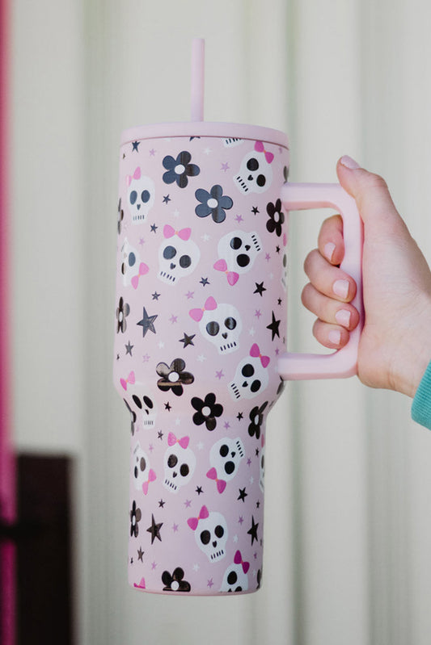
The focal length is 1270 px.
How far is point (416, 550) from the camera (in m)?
1.03
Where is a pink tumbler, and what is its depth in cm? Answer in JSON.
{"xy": [207, 339], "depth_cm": 72.3}
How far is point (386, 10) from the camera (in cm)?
105.5
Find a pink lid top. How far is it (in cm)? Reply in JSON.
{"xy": [205, 132], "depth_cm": 73.0}
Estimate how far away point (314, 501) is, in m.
1.06
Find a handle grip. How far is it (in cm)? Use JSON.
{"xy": [349, 265], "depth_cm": 77.5}
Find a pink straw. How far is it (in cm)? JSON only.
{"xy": [197, 78], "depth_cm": 76.3}
